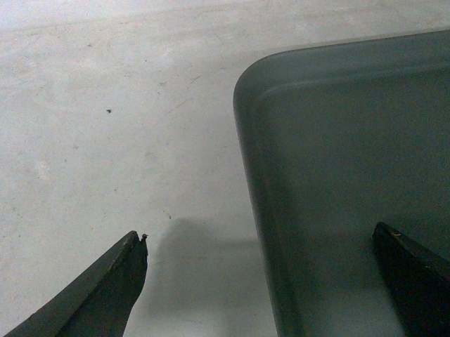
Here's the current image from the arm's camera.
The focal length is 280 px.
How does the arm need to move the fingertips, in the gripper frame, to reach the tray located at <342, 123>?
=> Using the gripper's own axes, the move from the fingertips to the tray located at <342, 123> is 0.047 m to the right, 0.022 m up and 0.055 m forward.
